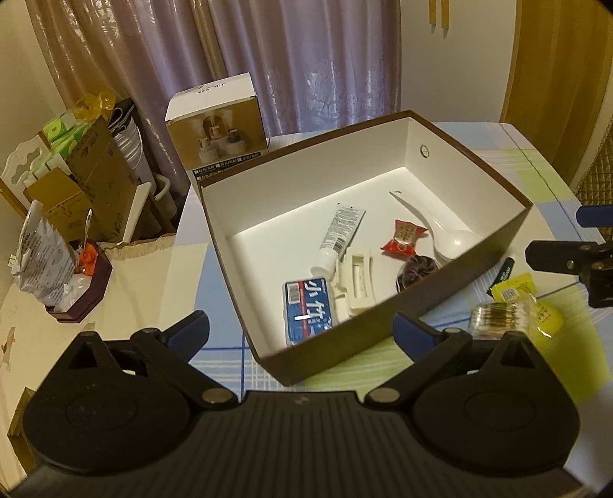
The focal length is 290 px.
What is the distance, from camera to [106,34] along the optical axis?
86.8 centimetres

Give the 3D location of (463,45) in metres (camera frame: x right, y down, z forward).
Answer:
(0.498, -0.606, 0.610)

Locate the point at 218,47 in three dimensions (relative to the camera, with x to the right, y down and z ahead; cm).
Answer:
(-37.8, -89.5, 104.7)

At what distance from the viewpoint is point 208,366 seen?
0.31 m

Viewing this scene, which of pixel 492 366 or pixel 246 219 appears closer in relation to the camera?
pixel 492 366

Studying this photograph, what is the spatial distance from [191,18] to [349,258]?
1283 millimetres

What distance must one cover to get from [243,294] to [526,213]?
14.20 inches

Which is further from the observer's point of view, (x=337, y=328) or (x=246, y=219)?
(x=246, y=219)

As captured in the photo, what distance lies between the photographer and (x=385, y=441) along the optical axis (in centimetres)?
4.4

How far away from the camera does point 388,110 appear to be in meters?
1.39

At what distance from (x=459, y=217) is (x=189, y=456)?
45.2cm

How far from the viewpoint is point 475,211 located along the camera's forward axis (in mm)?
356

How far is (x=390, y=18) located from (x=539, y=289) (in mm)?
1306

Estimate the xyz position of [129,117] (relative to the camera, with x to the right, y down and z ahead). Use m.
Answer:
(-0.823, -0.604, 1.097)

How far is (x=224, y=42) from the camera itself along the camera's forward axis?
1.04 m

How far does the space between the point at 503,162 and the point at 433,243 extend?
305 millimetres

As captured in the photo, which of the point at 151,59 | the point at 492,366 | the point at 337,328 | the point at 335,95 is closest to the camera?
the point at 492,366

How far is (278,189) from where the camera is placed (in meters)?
0.41

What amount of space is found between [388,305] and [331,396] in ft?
0.56

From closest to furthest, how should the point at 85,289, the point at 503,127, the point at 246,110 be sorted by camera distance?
1. the point at 246,110
2. the point at 503,127
3. the point at 85,289

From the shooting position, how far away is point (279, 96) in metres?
1.33

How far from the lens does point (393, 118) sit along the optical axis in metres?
0.40

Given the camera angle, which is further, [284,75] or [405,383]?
[284,75]
